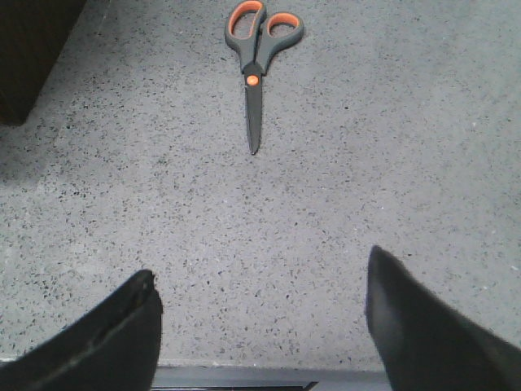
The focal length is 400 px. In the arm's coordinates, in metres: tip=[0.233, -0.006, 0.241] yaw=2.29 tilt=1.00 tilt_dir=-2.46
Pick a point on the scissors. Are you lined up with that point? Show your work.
Scissors: at (258, 61)
Spot straight below the gripper: (255, 388)
Error right in the image ~ 0.002 m
Error up in the image ~ 0.274 m
Image right, in the arm's axes = (cos(yaw), sin(yaw)) = (cos(2.29), sin(2.29)) = (-0.659, 0.752)
Image up, in the arm's axes = (-sin(yaw), cos(yaw)) = (-0.752, -0.659)
Move = error right * image right + error up * image up = 0.002 * (-0.659, 0.752) + 0.274 * (-0.752, -0.659) = (-0.207, -0.179) m
Target = tip + move = (0.233, -0.006) + (-0.207, -0.179) = (0.026, -0.185) m
Distance to move = sqrt((-0.207)**2 + (-0.179)**2) = 0.274 m
Lined up (within 0.02 m)? 0.274 >= 0.02, so no
